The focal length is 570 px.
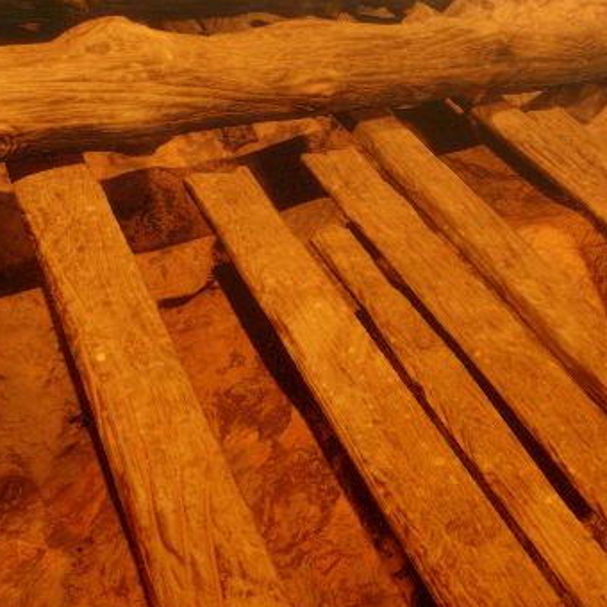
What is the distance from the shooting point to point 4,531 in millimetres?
2138

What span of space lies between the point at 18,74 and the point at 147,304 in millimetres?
904

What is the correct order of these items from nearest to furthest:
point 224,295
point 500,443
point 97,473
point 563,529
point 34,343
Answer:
point 563,529
point 500,443
point 97,473
point 34,343
point 224,295

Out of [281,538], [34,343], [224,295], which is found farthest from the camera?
[224,295]

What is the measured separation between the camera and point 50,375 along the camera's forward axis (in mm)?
2432

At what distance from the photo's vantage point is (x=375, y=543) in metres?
1.82

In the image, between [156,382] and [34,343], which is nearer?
[156,382]

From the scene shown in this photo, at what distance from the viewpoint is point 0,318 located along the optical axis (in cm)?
251

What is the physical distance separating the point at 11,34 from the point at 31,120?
1.53 meters

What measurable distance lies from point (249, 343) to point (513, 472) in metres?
1.40

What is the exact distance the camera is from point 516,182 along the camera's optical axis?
9.65ft

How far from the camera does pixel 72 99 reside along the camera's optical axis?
6.88 feet

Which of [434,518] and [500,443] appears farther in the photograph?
[500,443]

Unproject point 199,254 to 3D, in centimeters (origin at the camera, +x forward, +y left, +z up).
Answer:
(282, 46, 23)

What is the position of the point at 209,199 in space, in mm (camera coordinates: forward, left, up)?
(2188, 321, 379)

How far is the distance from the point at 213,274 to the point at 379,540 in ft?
4.77

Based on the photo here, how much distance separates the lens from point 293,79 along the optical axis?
7.78ft

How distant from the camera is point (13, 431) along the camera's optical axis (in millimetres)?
2359

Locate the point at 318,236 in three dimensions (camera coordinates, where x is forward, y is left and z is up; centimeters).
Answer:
(209, -7, 24)

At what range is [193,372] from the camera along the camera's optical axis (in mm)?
2523

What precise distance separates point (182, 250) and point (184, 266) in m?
0.10

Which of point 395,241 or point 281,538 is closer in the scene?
point 281,538

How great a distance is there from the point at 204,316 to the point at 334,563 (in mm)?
1242
